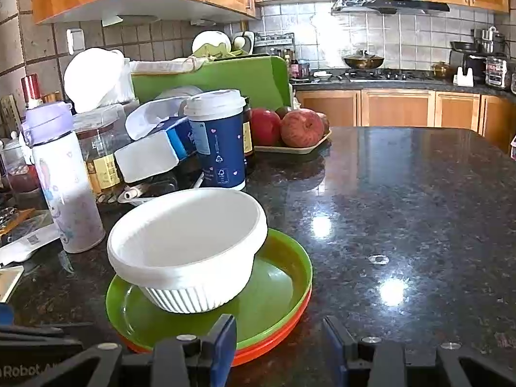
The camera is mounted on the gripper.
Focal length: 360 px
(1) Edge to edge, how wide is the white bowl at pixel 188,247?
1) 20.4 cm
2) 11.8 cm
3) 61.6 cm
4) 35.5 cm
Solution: 2)
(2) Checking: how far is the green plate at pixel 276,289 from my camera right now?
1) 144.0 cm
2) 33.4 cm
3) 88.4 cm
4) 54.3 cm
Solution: 2)
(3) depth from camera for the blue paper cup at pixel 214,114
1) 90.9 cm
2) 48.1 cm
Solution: 2)
